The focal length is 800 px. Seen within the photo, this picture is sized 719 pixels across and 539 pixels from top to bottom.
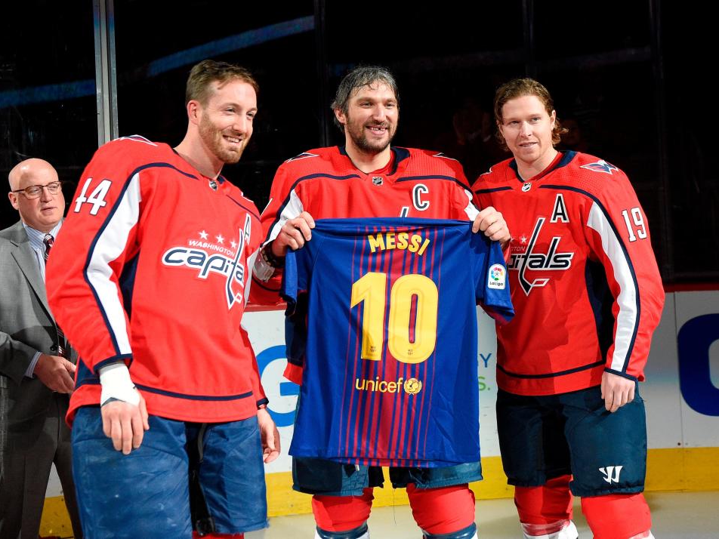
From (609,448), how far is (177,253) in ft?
4.42

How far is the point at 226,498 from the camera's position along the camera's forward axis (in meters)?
1.89

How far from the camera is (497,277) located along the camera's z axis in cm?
227

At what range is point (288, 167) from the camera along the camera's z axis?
7.86ft

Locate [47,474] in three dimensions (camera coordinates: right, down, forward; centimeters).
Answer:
(-116, 76, 298)

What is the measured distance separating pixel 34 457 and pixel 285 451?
1.31 meters

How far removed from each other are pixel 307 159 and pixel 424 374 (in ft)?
2.39

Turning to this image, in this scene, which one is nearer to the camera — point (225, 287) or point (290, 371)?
point (225, 287)

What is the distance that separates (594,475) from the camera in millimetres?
2316

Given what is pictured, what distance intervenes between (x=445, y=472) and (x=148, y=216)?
3.54 feet

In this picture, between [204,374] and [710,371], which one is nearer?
[204,374]

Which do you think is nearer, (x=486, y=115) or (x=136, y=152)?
(x=136, y=152)

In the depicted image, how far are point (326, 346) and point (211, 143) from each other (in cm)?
65

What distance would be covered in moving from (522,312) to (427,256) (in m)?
0.38

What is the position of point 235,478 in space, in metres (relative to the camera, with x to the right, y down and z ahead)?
(-0.29, 0.49, 1.89)

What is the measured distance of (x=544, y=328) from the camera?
240 cm

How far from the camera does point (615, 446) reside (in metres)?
2.31

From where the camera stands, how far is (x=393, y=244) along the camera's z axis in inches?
88.6

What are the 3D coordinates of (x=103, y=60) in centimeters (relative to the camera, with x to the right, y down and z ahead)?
(-120, -98, 377)

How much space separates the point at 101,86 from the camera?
3.74 meters

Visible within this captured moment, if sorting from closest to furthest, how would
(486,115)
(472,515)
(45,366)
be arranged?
(472,515), (45,366), (486,115)

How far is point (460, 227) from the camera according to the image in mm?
2275

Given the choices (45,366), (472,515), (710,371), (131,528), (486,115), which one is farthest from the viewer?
(486,115)
